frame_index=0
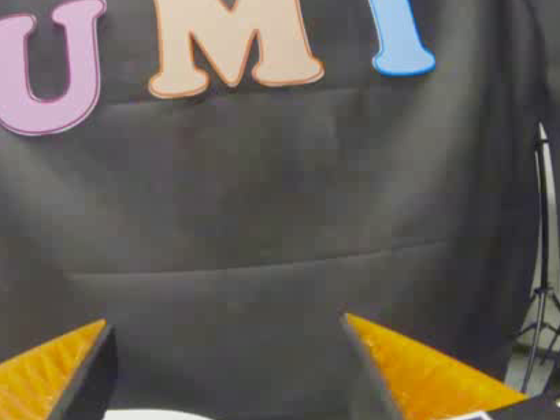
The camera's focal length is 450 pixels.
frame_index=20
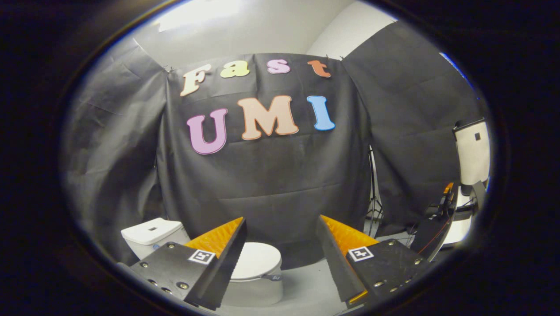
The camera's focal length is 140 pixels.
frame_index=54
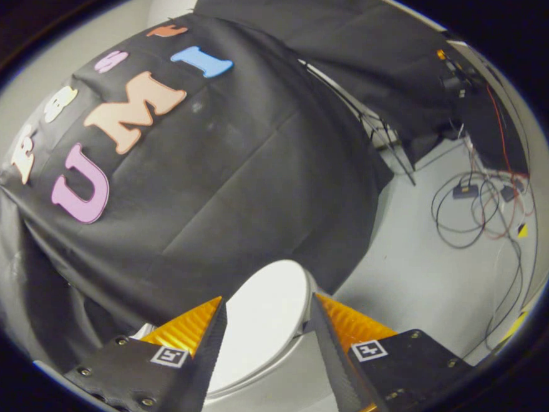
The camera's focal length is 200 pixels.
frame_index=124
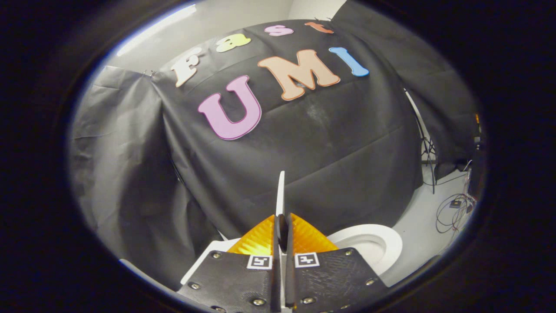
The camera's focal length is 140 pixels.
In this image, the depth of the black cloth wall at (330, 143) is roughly 0.637 metres.
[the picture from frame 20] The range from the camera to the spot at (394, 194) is 0.765 metres.
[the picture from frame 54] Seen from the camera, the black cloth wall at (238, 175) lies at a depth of 0.725 metres.
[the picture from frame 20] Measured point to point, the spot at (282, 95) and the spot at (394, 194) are 1.150 metres apart.
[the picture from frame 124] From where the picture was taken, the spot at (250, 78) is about 0.597 metres away.
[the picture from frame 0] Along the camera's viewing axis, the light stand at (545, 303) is 0.980 metres out.
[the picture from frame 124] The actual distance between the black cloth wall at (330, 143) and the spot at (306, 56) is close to 0.597 metres.
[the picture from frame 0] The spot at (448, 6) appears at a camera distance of 0.956 metres.
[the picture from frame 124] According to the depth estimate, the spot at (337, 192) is 0.651 metres from the camera.
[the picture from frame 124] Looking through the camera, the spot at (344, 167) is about 0.642 metres away.
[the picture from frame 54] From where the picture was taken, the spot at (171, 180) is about 0.668 metres away.
